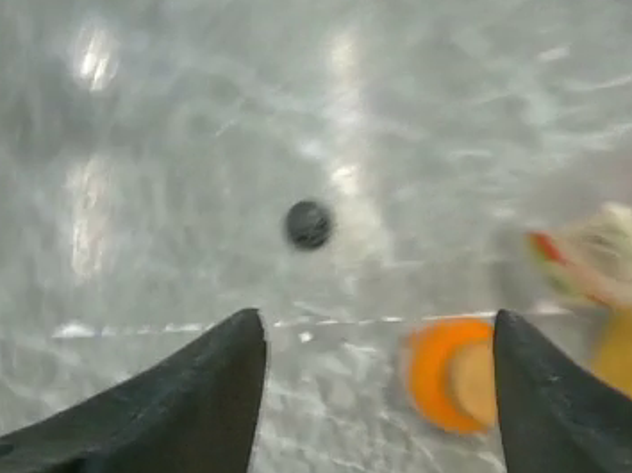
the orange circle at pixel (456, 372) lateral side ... Right.
